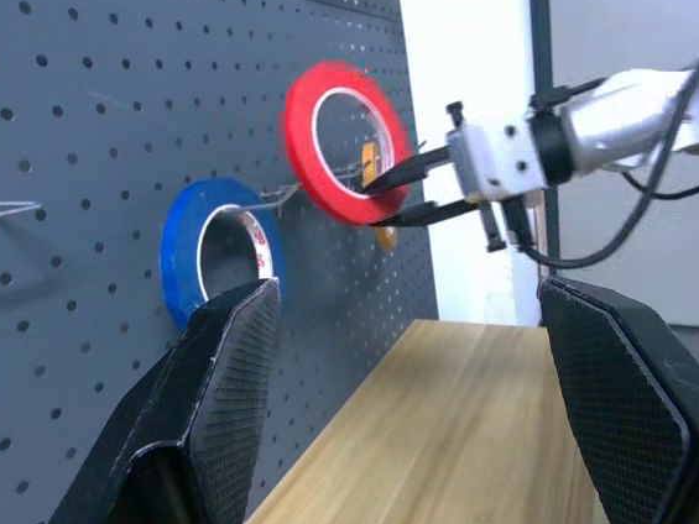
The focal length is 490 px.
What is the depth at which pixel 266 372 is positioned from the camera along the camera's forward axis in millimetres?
99

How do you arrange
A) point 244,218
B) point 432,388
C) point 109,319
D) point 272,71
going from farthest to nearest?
point 432,388
point 272,71
point 244,218
point 109,319

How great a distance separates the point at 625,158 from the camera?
301mm

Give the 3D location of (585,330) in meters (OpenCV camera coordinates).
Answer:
(0.041, 0.012, 0.083)

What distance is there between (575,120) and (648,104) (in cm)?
4.2

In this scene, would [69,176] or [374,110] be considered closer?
[69,176]

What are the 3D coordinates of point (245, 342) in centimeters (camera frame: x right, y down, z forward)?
(-1.8, 1.4, 8.5)

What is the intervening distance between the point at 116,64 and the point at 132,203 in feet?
0.262

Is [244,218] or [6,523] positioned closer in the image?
[6,523]

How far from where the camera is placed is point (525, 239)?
1.010 ft

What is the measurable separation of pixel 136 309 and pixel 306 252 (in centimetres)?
17.6

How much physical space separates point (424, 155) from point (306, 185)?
0.091 metres

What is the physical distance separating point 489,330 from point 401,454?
233mm

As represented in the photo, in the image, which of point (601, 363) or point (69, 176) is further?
point (69, 176)

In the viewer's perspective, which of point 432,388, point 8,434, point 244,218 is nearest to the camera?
point 8,434

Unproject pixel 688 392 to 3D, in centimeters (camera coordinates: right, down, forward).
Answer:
(4.4, 1.7, 6.2)

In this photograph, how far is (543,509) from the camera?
340 millimetres

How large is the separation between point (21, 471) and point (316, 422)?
26.9cm

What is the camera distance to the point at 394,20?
1.988ft

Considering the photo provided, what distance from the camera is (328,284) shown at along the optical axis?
480 mm

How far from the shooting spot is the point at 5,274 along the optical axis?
0.234 meters

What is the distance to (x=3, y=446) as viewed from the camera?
0.239 meters

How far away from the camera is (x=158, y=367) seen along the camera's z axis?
73 mm
